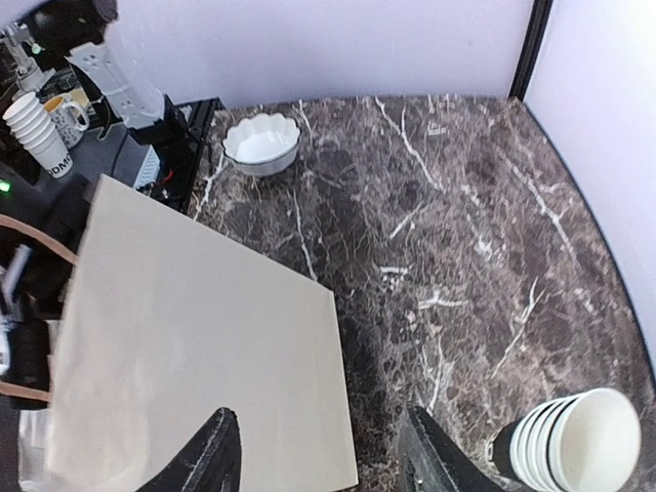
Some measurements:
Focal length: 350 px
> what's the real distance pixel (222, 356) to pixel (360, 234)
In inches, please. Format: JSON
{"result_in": 12.7}
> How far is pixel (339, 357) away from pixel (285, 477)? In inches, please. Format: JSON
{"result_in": 5.8}
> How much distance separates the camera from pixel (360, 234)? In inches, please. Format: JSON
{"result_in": 20.0}
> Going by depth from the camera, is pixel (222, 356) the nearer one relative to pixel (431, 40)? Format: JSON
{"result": true}
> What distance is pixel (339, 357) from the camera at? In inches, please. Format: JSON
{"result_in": 13.7}
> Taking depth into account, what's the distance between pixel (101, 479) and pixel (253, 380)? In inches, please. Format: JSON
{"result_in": 5.1}
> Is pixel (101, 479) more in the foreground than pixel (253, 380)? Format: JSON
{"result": true}
